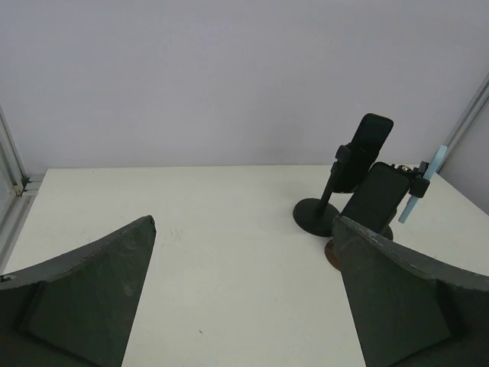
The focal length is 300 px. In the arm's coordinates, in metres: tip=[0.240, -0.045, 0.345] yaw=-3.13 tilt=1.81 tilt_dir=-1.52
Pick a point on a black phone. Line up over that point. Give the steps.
Black phone: at (371, 140)
Spot straight below the gripper: below the image
Error right in the image ≈ 0.233 m
Error up in the image ≈ 0.341 m
Image right, in the arm's axes = (cos(yaw), sin(yaw)) = (cos(-3.13), sin(-3.13)) = (-1.000, -0.012)
Image up, in the arm's axes = (-sin(yaw), cos(yaw)) = (0.012, -1.000)
Move = error right × image right + error up × image up = 0.233 × (-1.000, -0.012) + 0.341 × (0.012, -1.000) = (-0.229, -0.344) m
New position = tip + move = (0.240, -0.045) + (-0.229, -0.344) = (0.011, -0.389) m
Distance to move = √((-0.229)² + (-0.344)²) = 0.413 m
Lined up already (within 0.02 m)? 0.413 ≥ 0.02, so no
